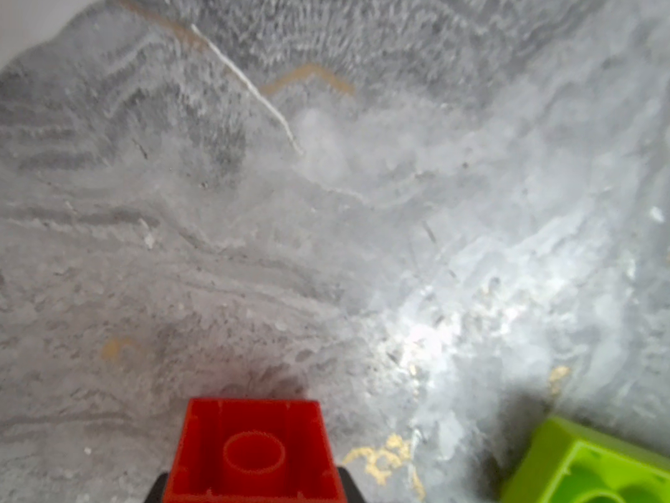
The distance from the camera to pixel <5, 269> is 8 cm.
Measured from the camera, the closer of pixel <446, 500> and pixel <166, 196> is pixel <166, 196>.
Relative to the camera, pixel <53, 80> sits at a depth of 8 cm.
